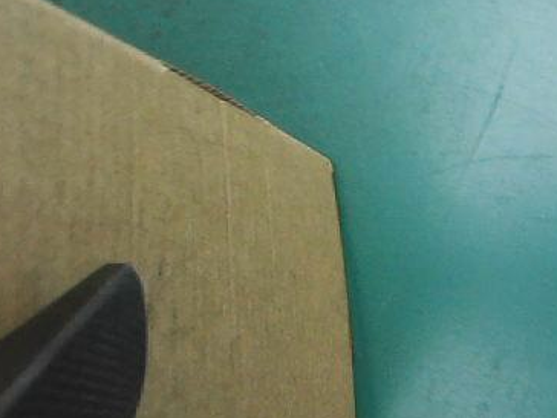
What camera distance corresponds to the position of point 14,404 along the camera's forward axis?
8.6cm

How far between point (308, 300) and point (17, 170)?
0.446 feet

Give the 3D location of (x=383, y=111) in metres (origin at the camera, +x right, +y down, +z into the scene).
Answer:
(0.039, -0.036, 0.277)

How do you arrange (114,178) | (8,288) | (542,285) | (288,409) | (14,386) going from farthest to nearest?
(542,285) → (288,409) → (114,178) → (8,288) → (14,386)

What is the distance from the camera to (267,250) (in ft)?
0.691

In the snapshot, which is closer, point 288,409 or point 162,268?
point 162,268

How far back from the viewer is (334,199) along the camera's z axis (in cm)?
28.2

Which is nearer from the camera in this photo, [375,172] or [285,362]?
[285,362]

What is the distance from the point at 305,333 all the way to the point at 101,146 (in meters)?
0.114

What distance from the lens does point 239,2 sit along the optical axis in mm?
298

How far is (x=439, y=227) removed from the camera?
0.270 meters

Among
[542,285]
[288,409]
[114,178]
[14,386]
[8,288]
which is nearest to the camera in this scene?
[14,386]

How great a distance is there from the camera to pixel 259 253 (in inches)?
8.03

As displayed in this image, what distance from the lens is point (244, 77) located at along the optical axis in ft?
0.977

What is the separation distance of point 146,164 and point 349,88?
5.69 inches

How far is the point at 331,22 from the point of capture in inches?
11.19

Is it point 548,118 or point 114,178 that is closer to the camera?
point 114,178

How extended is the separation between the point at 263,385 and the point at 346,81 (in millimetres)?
128

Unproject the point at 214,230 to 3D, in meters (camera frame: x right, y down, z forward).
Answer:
(-0.015, 0.005, 0.180)

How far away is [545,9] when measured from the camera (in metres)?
0.255

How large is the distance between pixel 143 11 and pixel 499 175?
16.0cm

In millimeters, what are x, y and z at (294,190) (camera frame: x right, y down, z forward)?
(5, -6, 239)

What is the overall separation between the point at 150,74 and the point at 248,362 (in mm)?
75
